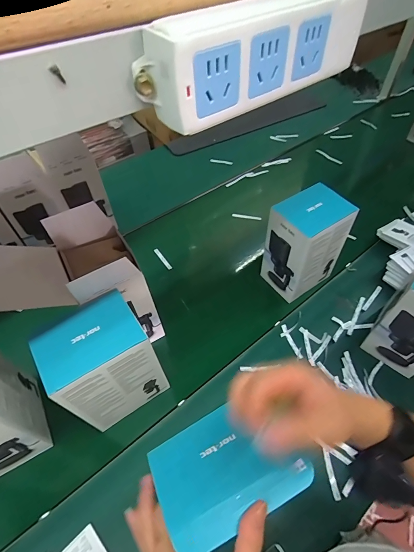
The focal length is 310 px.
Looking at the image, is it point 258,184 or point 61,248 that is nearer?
point 61,248

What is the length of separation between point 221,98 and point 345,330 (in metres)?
0.643

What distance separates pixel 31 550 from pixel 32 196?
667 mm

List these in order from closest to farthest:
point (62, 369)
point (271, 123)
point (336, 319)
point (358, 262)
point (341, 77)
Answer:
1. point (62, 369)
2. point (336, 319)
3. point (358, 262)
4. point (271, 123)
5. point (341, 77)

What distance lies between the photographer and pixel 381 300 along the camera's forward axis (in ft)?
2.466

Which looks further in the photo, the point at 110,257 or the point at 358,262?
the point at 358,262

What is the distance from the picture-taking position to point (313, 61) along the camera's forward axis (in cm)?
21.9

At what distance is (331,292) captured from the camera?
77.6 centimetres

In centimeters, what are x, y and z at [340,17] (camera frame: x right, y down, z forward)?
(9.2, -17.7, 20.9)

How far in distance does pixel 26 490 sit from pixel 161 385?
389mm

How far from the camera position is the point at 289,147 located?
1.258 metres

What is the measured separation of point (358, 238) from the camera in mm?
885

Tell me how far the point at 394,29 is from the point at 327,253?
137.1 cm

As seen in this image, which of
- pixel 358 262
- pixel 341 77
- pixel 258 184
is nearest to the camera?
pixel 358 262

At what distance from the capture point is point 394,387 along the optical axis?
61.4cm

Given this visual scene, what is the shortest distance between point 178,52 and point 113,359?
405 millimetres

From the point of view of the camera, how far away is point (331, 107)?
54.23 inches

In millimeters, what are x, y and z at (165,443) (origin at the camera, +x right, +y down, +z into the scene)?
(-47, 193, 351)

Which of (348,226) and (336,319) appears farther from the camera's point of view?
(336,319)

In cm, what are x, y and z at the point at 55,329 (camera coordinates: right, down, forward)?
(-23.0, 8.4, 48.7)

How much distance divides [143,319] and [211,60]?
1.746 ft

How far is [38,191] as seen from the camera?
2.379 feet

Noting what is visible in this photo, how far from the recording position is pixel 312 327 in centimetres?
70.7
